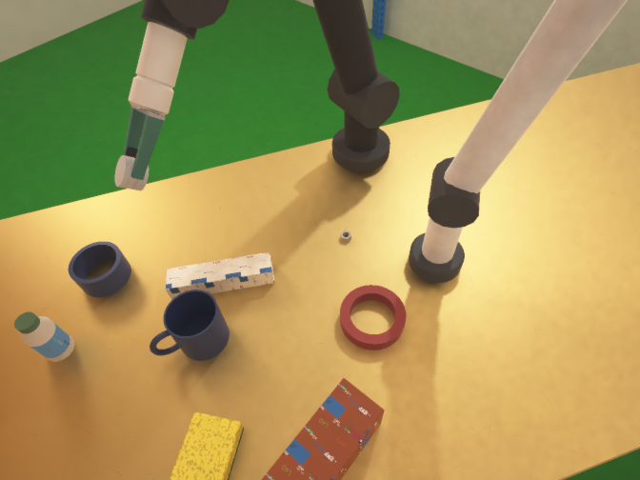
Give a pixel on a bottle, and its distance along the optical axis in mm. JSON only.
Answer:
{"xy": [44, 336], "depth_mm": 658}

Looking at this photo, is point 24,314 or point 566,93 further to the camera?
point 566,93

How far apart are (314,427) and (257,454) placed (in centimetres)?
11.1

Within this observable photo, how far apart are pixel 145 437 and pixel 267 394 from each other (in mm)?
185

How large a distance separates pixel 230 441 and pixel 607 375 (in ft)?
1.869

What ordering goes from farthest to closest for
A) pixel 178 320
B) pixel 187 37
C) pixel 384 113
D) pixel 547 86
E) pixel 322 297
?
pixel 384 113, pixel 322 297, pixel 178 320, pixel 187 37, pixel 547 86

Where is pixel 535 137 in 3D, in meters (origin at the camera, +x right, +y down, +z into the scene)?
(0.497, -0.235, 0.991)

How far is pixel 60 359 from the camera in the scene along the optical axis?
0.708m

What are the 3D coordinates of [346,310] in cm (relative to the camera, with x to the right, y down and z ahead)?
(4.4, 11.8, 71.6)

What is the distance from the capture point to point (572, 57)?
1.417 ft

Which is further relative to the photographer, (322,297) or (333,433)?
(322,297)

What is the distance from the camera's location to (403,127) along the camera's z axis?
1.034 metres

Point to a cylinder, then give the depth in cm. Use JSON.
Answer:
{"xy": [126, 174], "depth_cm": 63.6}

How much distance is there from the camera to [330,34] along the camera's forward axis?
2.323 ft

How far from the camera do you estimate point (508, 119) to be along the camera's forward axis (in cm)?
50.3

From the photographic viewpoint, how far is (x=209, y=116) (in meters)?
2.644

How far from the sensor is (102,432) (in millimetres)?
638

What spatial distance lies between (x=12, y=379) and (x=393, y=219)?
715mm

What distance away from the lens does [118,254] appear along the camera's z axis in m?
0.778
